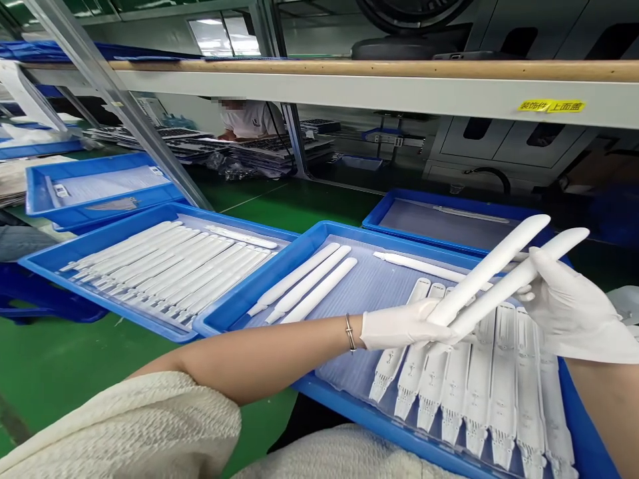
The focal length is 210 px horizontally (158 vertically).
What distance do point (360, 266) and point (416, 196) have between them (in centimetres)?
53.5

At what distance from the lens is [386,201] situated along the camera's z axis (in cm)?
77.1

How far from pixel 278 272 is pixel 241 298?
0.320 feet

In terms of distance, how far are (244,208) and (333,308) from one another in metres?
0.94

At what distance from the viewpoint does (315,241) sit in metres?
0.55

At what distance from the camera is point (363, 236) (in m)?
0.54

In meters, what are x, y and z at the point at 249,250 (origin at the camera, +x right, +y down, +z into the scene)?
(-0.197, 0.042, 0.665)

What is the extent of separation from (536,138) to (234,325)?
9.674 ft

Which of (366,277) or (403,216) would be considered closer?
(366,277)

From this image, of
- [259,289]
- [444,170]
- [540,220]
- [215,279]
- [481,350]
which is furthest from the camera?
[444,170]

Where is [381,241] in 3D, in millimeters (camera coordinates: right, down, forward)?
(162, 7, 517)

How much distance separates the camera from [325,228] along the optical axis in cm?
55.6

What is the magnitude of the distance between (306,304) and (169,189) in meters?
0.77

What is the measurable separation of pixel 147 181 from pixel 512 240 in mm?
1343

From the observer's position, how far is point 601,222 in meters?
0.59

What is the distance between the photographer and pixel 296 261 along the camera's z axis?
51.0cm

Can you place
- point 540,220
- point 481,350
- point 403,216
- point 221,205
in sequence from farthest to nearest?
point 221,205 > point 403,216 > point 481,350 > point 540,220

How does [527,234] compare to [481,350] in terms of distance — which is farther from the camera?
[481,350]

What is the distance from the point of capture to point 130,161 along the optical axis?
1160mm

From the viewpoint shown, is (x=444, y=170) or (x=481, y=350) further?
(x=444, y=170)

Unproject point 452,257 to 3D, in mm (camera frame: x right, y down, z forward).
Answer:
(322, 57, 451)

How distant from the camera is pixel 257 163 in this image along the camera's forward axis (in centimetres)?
116.7

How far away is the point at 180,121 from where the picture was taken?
478.8cm
